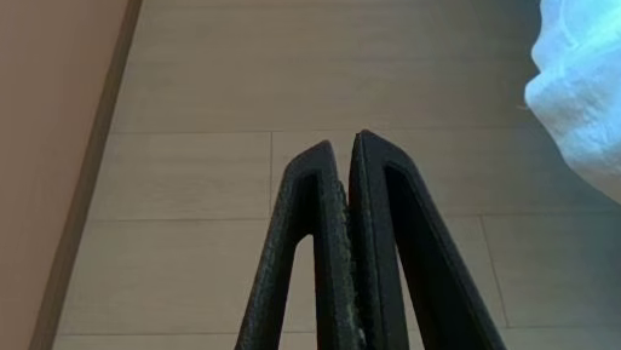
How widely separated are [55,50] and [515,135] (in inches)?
27.31

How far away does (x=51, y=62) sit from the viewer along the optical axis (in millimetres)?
991

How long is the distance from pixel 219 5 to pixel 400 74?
0.402m

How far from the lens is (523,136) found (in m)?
1.235

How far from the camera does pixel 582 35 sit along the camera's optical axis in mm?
728

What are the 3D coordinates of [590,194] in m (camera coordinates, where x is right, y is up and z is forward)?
(0.395, -0.029, 1.137)

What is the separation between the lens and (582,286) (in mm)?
1008

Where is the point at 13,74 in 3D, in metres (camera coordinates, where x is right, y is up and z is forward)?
(-0.327, 0.110, 0.854)

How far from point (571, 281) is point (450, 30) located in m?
0.604

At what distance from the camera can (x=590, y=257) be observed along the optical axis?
1047mm

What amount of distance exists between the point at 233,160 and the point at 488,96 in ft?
1.441

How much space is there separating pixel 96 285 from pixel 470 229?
1.663 ft

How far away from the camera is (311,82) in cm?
133.8

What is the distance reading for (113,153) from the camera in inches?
47.07

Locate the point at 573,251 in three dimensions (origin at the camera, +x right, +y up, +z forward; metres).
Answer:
(0.346, -0.102, 1.055)

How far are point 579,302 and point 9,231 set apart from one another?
2.248 ft

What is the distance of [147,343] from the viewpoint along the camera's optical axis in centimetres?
93.7

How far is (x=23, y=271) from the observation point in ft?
2.863
